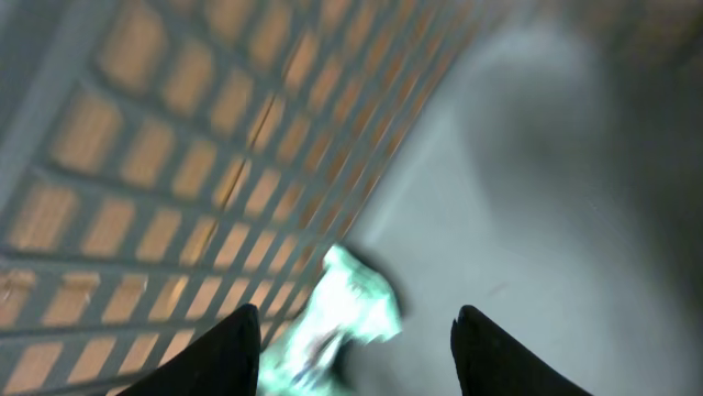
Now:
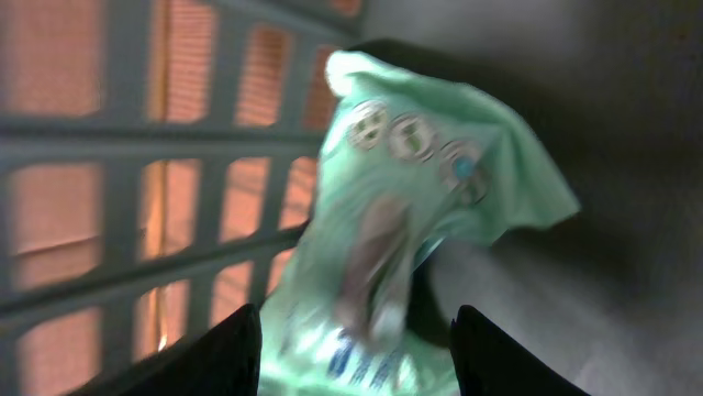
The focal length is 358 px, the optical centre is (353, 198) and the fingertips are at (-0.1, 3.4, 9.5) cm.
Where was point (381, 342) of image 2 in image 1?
[317, 372]
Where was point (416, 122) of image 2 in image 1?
[356, 285]
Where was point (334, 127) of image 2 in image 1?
[322, 279]
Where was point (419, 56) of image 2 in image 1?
[364, 257]
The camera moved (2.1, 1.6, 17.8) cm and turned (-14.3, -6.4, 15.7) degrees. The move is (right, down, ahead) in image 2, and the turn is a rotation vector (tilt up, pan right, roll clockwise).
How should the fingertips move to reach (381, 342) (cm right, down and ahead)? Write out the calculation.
Match in image 1: (317, 372)
Lens distortion: small
Without the rotation = (317, 372) rotated by (14.3, 6.4, -15.7) degrees = (391, 270)
Shift in y = 270 - 342 = -72 px
Pixels from centre = 270 - 198 = 72 px
Depth = (focal length × move down - pixels from centre × move ahead) / shift = (358 × 1.6 - 72 × 17.8) / (-72) = (572.8 - 1281.6) / (-72) = -708.8 / (-72) = 9.8 cm
Right of the camera = (x - centre x) × depth / focal length = (381 - 353) × 9.8 / 358 = 0.8 cm
Down from the camera = (y - centre y) × depth / focal length = (342 - 198) × 9.8 / 358 = 3.9 cm
From the fingertips = (right, down, depth) - fingertips = (0.8, 3.9, 9.8) - (-0.1, 3.4, 9.5) = (0.9, 0.5, 0.3) cm
Between the fingers? yes
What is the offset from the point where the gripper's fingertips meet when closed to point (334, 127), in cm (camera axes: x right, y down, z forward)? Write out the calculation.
Match in image 1: (322, 279)
Lens distortion: small
Without the rotation = (322, 279) rotated by (14.3, 6.4, -15.7) degrees = (372, 189)
Shift in y = 189 - 127 = 62 px
Pixels from centre = 189 - 198 = -9 px
Depth = (focal length × move down - pixels from centre × move ahead) / shift = (358 × 1.6 - (-9) × 17.8) / 62 = (572.8 - (-160.2)) / 62 = 733 / 62 = 11.8 cm
Right of the camera = (x - centre x) × depth / focal length = (334 - 353) × 11.8 / 358 = -0.6 cm
Down from the camera = (y - centre y) × depth / focal length = (127 - 198) × 11.8 / 358 = -2.3 cm
From the fingertips = (right, down, depth) - fingertips = (-0.6, -2.3, 11.8) - (-0.1, 3.4, 9.5) = (-0.5, -5.7, 2.3) cm
Between the fingers? no
